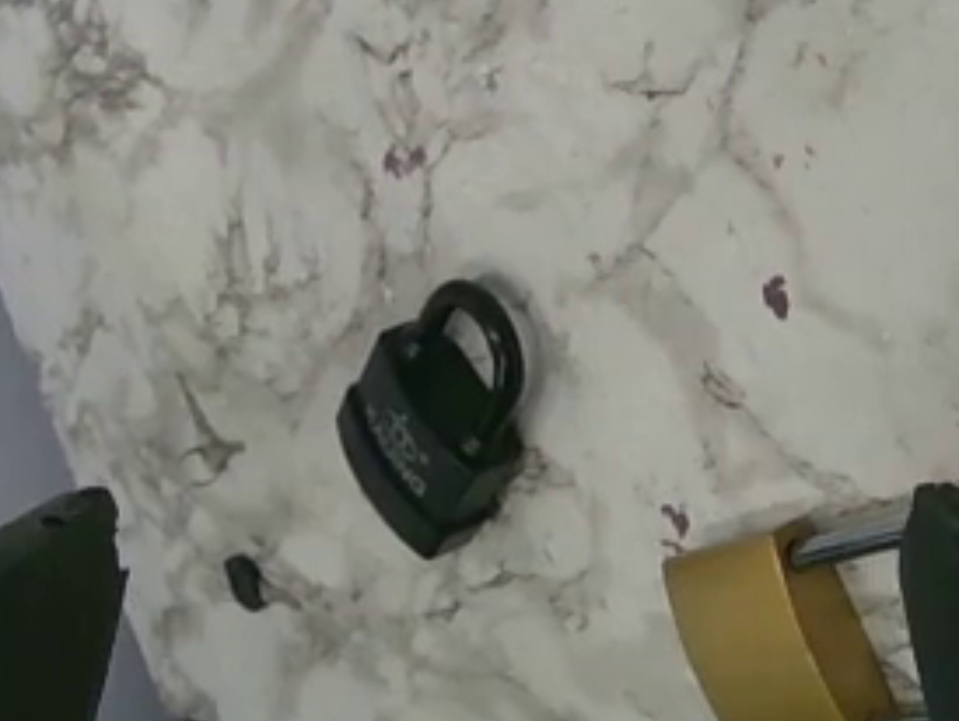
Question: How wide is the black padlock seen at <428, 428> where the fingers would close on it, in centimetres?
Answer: The physical width of the black padlock seen at <428, 428> comes out to 5.5 centimeters.

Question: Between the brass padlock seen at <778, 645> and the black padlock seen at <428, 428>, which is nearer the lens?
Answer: Looking at the black padlock seen at <428, 428> and the brass padlock seen at <778, 645>, the camera sits closer to the brass padlock.

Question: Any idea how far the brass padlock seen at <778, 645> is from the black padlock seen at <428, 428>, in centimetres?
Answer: The brass padlock seen at <778, 645> and the black padlock seen at <428, 428> sit about 12.6 centimeters from each other.

